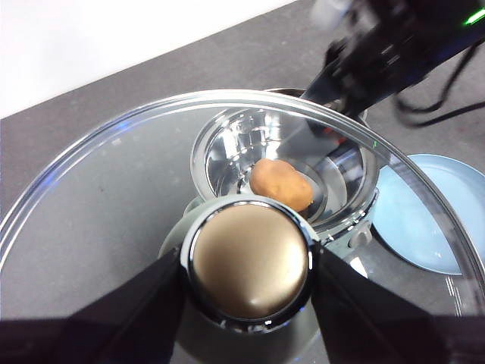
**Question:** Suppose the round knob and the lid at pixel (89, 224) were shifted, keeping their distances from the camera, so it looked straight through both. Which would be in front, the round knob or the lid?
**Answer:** The round knob.

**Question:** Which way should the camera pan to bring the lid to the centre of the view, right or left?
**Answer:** Left.

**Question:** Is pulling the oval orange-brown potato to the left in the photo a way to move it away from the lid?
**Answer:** No.

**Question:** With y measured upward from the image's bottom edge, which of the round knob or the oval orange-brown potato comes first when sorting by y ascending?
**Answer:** The round knob.

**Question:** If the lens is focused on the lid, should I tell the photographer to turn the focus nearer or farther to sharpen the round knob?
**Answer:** Nearer.

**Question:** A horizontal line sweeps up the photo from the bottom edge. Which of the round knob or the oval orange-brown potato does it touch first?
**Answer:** The round knob.

